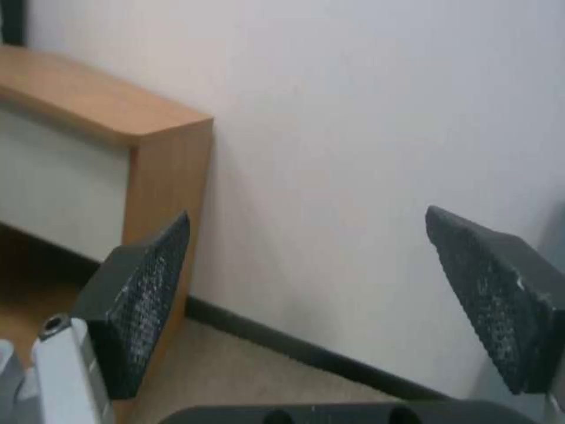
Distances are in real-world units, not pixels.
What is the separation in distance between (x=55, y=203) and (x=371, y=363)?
83.2 cm

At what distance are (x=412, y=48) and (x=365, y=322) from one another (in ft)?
1.811

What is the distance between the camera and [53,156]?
16.42 inches

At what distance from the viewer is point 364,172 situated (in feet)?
2.339

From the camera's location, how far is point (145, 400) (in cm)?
61.7

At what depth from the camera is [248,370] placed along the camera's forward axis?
0.794 m

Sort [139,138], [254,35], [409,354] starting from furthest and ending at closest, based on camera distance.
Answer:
[409,354] > [254,35] > [139,138]

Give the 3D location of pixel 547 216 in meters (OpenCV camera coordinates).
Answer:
(0.660, 0.010, 0.704)

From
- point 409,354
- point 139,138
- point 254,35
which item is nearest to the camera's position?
point 139,138

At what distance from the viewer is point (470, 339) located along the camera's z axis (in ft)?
2.663

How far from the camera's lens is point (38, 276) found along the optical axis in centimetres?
65.5

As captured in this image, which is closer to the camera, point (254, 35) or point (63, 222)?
point (63, 222)

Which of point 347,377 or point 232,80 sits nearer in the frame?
point 232,80

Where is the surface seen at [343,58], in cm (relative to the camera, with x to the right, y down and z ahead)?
(13.7, -26.2, 64.8)

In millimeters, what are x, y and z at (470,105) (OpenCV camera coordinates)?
(433, -183, 654)

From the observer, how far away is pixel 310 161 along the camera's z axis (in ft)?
2.349

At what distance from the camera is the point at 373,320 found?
82.1 cm

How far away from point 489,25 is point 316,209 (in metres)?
0.484

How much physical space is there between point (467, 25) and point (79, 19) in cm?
88.9

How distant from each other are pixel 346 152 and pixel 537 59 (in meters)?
0.434

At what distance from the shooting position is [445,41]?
0.622 metres

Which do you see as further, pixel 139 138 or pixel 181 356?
pixel 181 356

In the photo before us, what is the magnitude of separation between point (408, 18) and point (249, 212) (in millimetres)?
504
